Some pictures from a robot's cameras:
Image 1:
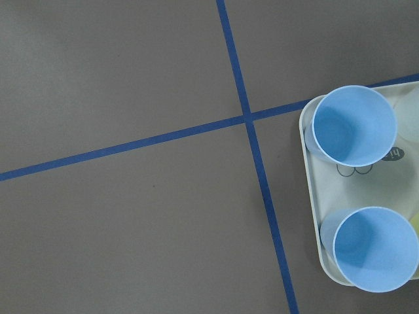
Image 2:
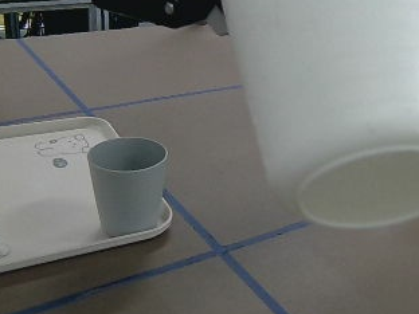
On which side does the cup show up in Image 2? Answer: left
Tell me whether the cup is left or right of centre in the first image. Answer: right
